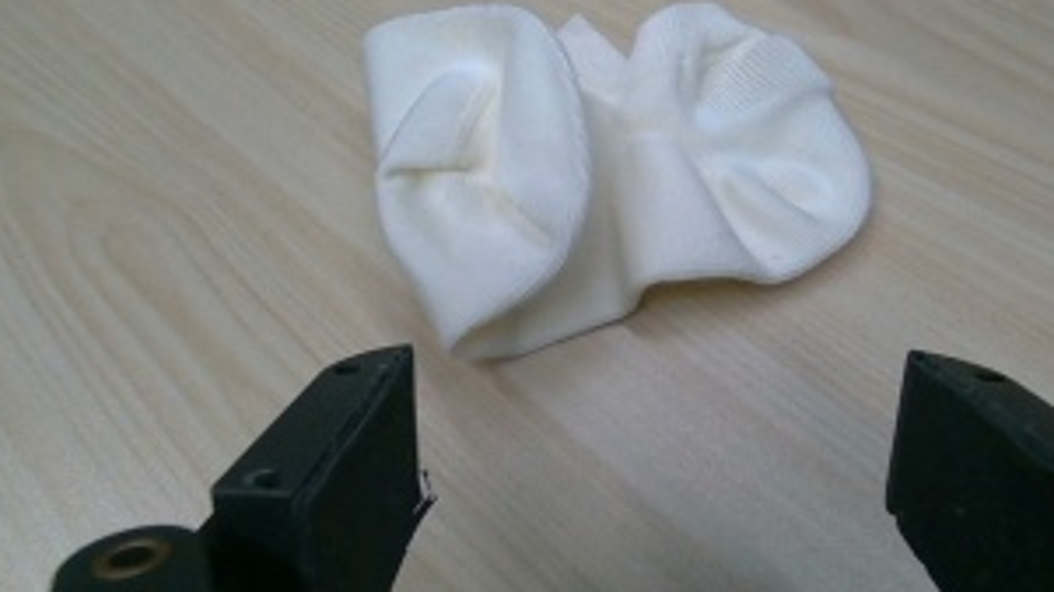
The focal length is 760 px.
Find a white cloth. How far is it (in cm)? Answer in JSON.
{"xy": [562, 173], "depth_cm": 14.4}
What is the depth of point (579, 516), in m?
0.138
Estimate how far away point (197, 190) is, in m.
0.183
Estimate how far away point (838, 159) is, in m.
0.167
